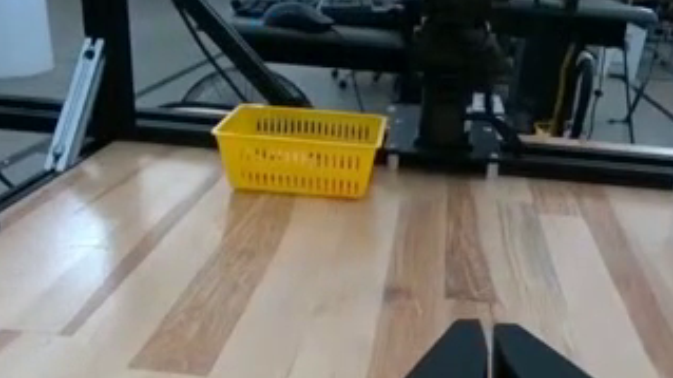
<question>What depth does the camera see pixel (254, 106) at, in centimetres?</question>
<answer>About 73.1 centimetres.</answer>
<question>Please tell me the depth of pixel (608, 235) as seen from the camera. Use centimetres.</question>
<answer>About 59.4 centimetres.</answer>
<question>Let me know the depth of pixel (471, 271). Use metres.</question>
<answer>About 0.517 metres.</answer>
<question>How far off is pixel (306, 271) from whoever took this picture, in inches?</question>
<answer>About 20.1 inches.</answer>
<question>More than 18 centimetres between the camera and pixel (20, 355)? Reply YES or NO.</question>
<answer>YES.</answer>
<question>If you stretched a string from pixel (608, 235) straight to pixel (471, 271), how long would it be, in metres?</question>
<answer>About 0.163 metres.</answer>
